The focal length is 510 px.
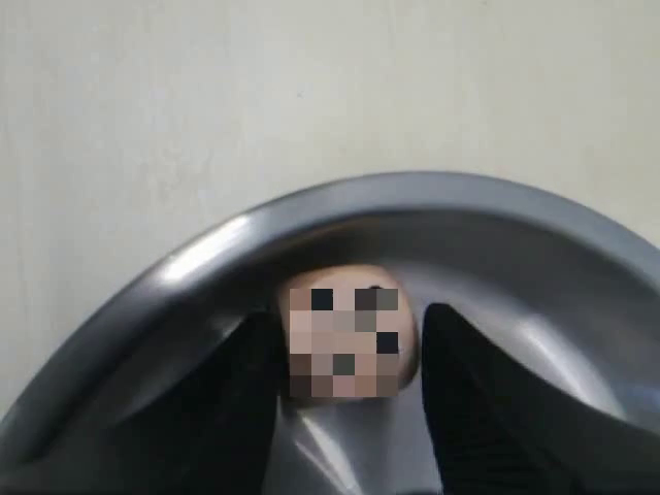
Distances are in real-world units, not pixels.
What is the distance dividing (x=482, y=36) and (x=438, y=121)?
0.130 feet

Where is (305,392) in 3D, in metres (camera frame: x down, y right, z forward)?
(0.034, -0.005, 0.107)

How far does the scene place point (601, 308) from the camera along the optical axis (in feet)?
0.434

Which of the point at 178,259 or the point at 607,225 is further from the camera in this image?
the point at 607,225

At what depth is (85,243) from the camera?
0.131 metres

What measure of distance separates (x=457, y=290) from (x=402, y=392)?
0.106 ft

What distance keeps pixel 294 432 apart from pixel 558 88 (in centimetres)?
14.7

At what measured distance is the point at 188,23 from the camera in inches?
5.96

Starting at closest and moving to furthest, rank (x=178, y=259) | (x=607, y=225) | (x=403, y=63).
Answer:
(x=178, y=259) < (x=607, y=225) < (x=403, y=63)

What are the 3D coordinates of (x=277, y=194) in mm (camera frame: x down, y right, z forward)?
(-10, -15, 147)

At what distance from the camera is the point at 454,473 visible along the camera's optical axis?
0.096 meters

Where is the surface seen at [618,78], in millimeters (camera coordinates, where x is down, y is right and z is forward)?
(-56, 108, 192)

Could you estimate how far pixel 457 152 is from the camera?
0.165 metres

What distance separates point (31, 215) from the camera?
129 millimetres

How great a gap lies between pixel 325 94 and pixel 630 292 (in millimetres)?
100

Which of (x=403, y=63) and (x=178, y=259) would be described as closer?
(x=178, y=259)

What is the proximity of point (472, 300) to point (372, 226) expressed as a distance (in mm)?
48

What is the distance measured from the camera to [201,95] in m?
0.148

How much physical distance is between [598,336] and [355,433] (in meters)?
0.070

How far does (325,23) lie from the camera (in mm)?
164

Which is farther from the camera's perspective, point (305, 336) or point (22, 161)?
point (22, 161)

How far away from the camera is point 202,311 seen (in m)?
0.108

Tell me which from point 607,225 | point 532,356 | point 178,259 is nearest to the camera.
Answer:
point 178,259
